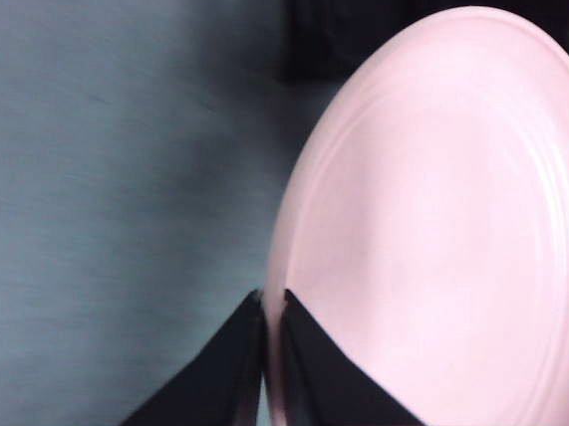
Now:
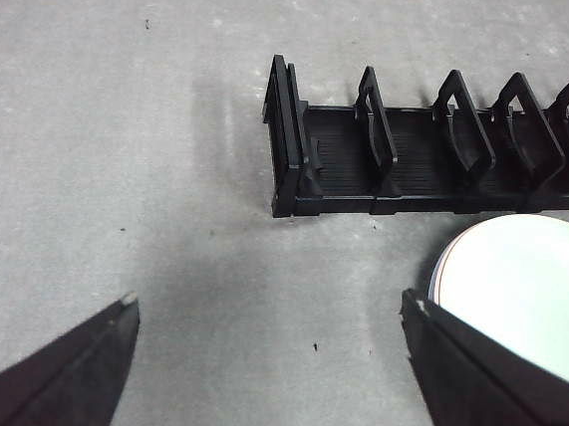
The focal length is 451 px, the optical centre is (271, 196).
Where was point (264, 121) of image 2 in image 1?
out of view
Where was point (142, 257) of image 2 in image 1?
[118, 135]
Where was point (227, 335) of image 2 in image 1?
[219, 225]
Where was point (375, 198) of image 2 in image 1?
hidden
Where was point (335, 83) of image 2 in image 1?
out of view
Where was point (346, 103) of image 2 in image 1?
out of view
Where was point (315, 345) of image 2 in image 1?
hidden
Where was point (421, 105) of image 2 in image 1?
out of view
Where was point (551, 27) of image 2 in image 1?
out of view
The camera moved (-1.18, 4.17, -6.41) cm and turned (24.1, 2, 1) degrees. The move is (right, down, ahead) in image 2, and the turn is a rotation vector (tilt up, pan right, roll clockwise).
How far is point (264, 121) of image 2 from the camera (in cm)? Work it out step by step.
Same point in image 1: out of view, so can't triangulate
Depth ≈ 44.6 cm
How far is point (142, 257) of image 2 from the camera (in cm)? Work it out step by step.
Same point in image 1: (118, 135)
Lens distortion: small
With the camera's turn undone = (118, 135) rotated by (-24.1, -2, -1) degrees = (95, 332)
Parallax in y = 332 − 257 = 75 px
Pixels from centre = 332 − 196 = 136 px
Depth = (focal length × move down − pixels from centre × move ahead) ÷ parallax = (451 × 4.17 − 136 × (-6.41)) ÷ 75 = (1880.67 − (-871.76)) ÷ 75 = 2752.43 ÷ 75 = 36.7 cm
